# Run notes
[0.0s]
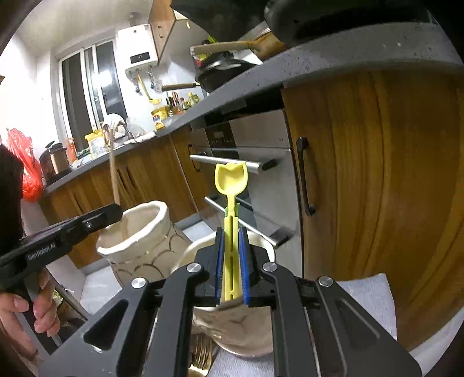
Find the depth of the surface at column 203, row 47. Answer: 38.9 cm from the camera.
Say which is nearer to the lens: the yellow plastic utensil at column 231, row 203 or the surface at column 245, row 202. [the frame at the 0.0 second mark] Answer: The yellow plastic utensil at column 231, row 203 is closer.
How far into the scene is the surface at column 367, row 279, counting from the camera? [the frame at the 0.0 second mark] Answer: That's 15.8 cm.
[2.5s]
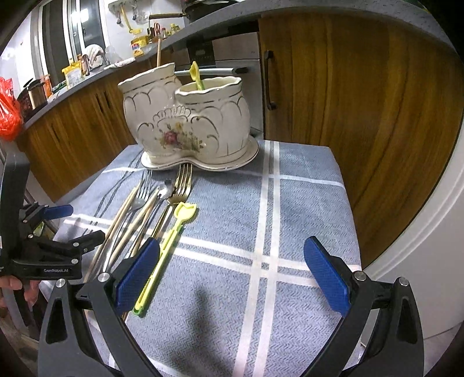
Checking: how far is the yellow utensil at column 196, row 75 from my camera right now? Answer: It's roughly 19.8 cm from the lens.
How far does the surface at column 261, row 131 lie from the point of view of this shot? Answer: The depth is 49.1 cm.
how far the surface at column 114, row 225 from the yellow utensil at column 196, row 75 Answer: About 22.5 cm.
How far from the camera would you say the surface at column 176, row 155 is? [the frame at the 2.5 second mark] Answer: The camera is 24.0 cm from the surface at column 176, row 155.
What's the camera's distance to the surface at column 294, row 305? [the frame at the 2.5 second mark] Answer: That's 11.6 cm.
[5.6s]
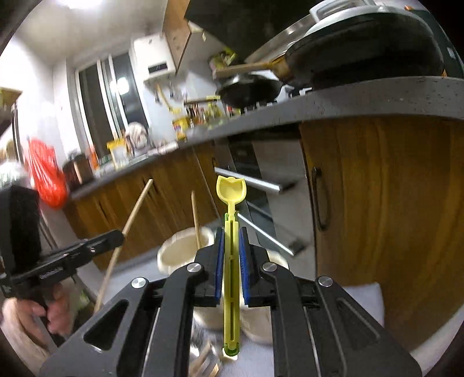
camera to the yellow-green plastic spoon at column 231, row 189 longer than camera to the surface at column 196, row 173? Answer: No.
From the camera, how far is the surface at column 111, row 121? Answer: I'd say 152.0 cm.
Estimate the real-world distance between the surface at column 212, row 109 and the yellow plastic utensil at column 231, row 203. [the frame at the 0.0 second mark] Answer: Around 38.2 cm.
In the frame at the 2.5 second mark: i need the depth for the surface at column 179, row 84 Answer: Looks like 19.5 cm.
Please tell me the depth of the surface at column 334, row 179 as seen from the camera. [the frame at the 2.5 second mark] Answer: 21.2 cm from the camera.
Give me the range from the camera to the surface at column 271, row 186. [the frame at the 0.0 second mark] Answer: I'd say 41.6 cm.
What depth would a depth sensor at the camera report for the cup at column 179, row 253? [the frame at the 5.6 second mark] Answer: Roughly 24.0 cm.
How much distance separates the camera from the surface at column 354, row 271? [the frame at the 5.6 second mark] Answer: It's about 30.2 cm away.
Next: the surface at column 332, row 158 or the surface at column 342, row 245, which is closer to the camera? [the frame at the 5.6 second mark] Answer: The surface at column 332, row 158 is closest.
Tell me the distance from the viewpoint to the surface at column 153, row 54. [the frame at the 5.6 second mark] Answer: About 127.9 cm from the camera.
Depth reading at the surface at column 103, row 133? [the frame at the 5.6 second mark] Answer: About 150.3 cm from the camera.
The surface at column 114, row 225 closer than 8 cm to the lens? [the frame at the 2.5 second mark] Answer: No.
